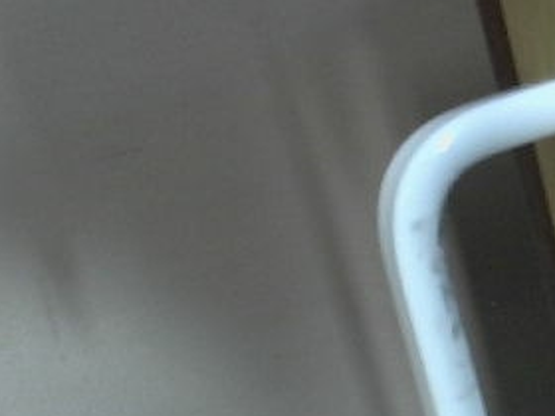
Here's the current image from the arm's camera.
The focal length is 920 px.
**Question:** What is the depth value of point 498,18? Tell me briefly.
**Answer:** Maybe 0.175 m.

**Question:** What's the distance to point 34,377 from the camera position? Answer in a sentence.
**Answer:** The camera is 0.276 m from point 34,377.

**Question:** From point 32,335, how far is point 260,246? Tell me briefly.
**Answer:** Estimated: 0.075 m.

